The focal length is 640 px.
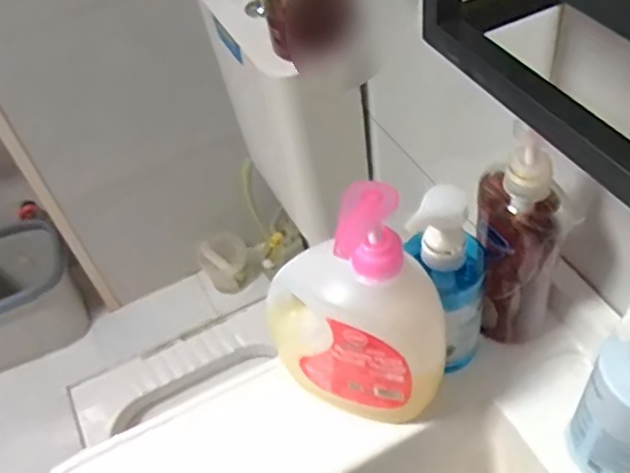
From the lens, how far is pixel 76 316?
165.4cm

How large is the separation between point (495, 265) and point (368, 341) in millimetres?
144

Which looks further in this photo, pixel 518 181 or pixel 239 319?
pixel 239 319

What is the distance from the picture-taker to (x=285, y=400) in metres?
0.618

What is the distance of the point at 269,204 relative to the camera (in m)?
1.590

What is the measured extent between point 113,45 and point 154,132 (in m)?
0.294

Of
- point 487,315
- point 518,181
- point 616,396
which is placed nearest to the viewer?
point 616,396

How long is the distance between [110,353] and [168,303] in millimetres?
183

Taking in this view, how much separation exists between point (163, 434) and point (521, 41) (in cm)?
45.2

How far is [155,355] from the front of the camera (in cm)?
160.6

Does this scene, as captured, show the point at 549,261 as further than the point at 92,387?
No

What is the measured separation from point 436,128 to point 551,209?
490 mm

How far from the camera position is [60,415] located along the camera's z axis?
1.607 metres

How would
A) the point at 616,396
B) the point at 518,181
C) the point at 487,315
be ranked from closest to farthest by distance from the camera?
the point at 616,396
the point at 518,181
the point at 487,315

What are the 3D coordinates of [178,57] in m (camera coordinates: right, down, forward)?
(-0.312, -0.409, 1.482)

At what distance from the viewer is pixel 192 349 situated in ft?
5.398

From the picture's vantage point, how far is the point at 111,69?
144.5 centimetres

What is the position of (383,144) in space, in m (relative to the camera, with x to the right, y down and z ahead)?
(0.101, -0.135, 0.927)

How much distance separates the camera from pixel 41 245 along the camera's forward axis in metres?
1.646

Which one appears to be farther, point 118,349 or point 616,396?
point 118,349

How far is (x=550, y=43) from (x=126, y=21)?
1.073 meters

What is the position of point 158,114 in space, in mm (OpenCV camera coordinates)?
(-385, -302, 1603)

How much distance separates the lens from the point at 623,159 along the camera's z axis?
31.2 centimetres
